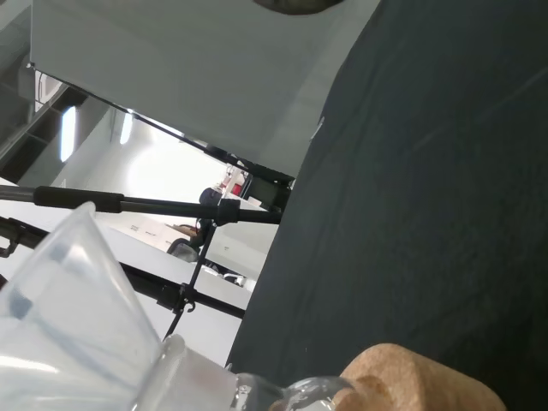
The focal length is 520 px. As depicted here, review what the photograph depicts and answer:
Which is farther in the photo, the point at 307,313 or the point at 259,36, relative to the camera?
the point at 259,36

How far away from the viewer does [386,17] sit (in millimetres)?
669

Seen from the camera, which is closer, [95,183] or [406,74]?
[406,74]

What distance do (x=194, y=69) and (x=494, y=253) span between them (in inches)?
70.59

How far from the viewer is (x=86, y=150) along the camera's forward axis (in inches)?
223.36

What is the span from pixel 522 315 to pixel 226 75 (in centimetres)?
179.3

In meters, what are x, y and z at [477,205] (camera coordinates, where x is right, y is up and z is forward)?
(0.081, 0.000, 0.212)

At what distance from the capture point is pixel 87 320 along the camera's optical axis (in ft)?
0.447

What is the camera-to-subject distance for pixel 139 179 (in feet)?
18.774

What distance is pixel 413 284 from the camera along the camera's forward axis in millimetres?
234

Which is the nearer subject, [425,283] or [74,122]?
[425,283]

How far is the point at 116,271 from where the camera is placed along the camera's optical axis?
0.458ft

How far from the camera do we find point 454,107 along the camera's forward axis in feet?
0.944

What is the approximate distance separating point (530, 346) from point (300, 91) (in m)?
1.759

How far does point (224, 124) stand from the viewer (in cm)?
206.4

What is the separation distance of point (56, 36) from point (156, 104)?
0.412 meters

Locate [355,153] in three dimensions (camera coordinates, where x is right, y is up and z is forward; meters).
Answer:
(0.071, 0.048, 0.470)

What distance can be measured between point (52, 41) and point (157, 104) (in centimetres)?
41.8

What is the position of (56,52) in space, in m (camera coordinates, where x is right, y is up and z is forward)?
(-0.808, 0.566, 1.940)

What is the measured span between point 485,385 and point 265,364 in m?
0.288

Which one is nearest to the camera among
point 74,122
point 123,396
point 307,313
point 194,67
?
point 123,396

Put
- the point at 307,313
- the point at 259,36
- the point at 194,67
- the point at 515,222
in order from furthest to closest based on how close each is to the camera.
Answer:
the point at 194,67
the point at 259,36
the point at 307,313
the point at 515,222

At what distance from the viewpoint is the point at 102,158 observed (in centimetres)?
568.0
